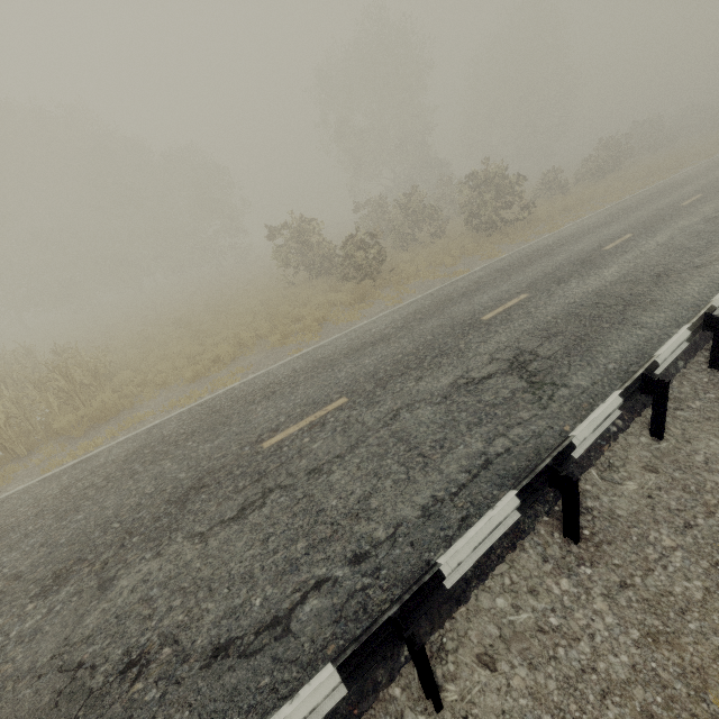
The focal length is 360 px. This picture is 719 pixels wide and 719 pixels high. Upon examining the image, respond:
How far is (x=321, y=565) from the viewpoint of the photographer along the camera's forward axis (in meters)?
3.93

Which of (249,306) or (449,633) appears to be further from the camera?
(249,306)

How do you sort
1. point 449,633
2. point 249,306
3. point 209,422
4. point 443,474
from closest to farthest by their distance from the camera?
point 449,633 < point 443,474 < point 209,422 < point 249,306

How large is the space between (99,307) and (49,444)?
33.9 meters

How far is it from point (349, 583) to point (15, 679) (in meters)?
3.48

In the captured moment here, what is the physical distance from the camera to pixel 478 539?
3.09m

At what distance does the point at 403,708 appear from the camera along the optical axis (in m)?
2.84

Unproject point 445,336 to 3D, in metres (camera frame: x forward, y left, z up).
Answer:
(8.38, -2.00, 0.54)

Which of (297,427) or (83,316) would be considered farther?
(83,316)

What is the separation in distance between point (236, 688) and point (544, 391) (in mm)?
5302

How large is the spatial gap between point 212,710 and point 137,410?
8.58 m

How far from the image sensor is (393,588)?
356 centimetres

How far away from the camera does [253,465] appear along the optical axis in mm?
5773

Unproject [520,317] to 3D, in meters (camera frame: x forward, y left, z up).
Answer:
(8.29, -3.72, 0.97)

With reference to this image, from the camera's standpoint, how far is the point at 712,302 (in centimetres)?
539

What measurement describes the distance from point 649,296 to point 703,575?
21.3ft

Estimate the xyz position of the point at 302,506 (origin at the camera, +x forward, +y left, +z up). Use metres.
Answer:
(4.75, 0.75, -1.94)

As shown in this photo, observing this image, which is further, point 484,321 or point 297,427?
point 484,321

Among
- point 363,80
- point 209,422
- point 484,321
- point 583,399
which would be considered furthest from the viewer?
point 363,80

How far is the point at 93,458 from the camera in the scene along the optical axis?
7.60m
